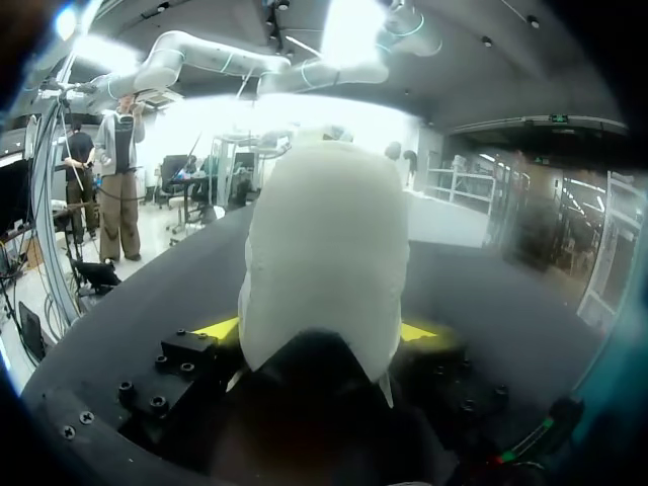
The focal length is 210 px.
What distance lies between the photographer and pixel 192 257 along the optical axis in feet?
0.784

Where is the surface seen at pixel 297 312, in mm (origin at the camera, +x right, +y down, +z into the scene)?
(-7, 23, 71)

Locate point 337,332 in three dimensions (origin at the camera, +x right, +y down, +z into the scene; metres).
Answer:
(0.007, 0.031, 0.070)

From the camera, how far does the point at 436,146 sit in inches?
176.39

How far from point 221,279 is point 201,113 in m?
5.287

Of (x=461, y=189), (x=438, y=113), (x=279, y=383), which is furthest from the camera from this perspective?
(x=438, y=113)

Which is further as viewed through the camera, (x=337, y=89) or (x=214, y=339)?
(x=337, y=89)

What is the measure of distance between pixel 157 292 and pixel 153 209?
4992mm

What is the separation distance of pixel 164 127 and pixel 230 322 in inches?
233.80

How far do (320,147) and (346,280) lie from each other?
4.9cm

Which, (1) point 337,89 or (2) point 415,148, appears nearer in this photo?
(1) point 337,89

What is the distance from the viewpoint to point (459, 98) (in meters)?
2.846

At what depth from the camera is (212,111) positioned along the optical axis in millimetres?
3738

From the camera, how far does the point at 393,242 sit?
0.240ft

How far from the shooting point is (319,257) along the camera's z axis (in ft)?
0.230

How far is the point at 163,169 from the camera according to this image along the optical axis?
3.845m

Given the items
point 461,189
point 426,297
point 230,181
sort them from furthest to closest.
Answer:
point 461,189 → point 230,181 → point 426,297

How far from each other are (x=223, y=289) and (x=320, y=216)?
157mm

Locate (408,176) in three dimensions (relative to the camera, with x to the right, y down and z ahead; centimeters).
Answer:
(217.2, -160.8, 458.9)

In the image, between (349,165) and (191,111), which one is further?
(191,111)

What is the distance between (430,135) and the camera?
4.375m

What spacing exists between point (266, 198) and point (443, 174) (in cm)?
522.3

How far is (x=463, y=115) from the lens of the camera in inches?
126.96
